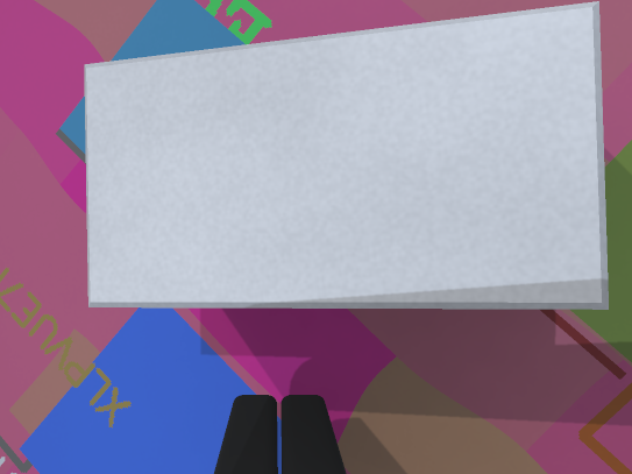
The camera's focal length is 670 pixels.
| depth to point [205, 16] | 0.13 m |
| point [286, 345] depth estimate | 0.13 m |
| camera depth of the box located at [355, 170] | 0.08 m |
| point [30, 134] depth (from camera) | 0.14 m |
| point [37, 369] depth | 0.14 m |
| point [342, 341] range from camera | 0.13 m |
| point [30, 134] distance from the box located at [355, 170] | 0.09 m |
| camera depth of point [52, 263] | 0.14 m |
